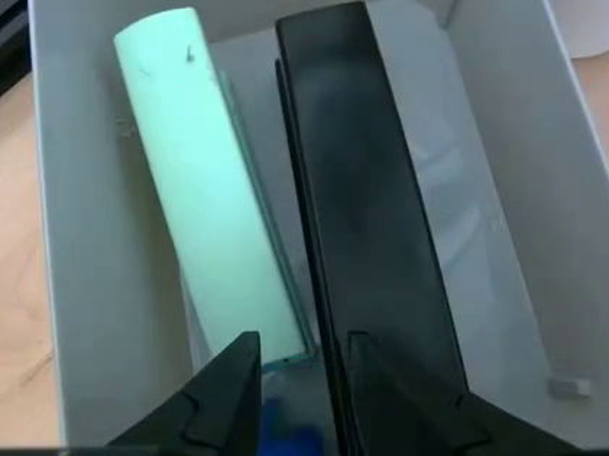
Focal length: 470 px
1. Horizontally in the image, is the black stapler @ (x=371, y=216) on the left or the right of the grey bin @ (x=80, y=216)?
Right.
2. Relative to the gripper, is the mint-green stapler @ (x=207, y=204) on the right or the left in this photo?
Left.
3. As seen in this image, should the gripper go up or down to move away from the grey bin @ (x=80, y=216)?
Down.
